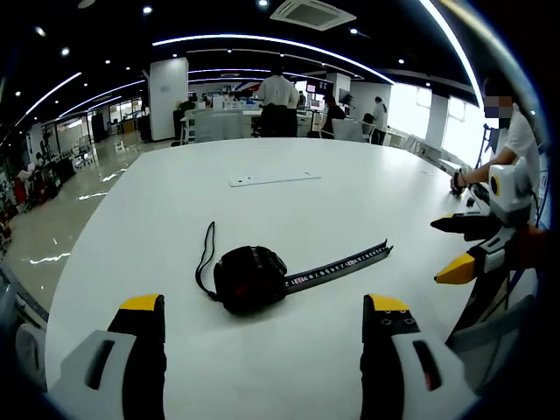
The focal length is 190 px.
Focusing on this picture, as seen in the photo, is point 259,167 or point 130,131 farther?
point 130,131

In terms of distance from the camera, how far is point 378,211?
449 mm

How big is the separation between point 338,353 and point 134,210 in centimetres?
51.7

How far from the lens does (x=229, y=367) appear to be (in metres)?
0.15

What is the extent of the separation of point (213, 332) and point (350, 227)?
13.05 inches

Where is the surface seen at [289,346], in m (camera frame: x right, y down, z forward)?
(0.020, 0.159, 0.180)

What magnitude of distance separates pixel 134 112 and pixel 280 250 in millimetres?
6838

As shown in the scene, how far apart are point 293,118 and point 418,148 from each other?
14.762 feet

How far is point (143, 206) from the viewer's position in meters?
0.40

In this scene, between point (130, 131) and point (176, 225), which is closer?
point (176, 225)

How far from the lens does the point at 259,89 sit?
2178mm

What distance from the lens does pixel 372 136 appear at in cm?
361.5

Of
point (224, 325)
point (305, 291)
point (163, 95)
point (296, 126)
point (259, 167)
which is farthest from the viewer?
point (163, 95)

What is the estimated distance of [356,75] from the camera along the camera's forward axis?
490.8cm

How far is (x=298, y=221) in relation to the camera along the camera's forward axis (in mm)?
390

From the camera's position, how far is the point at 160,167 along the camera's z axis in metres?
0.63

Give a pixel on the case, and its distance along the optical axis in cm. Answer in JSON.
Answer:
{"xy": [251, 277], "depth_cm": 18.3}

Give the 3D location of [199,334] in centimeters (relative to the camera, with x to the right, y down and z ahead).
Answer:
(-9.1, 15.0, 18.2)
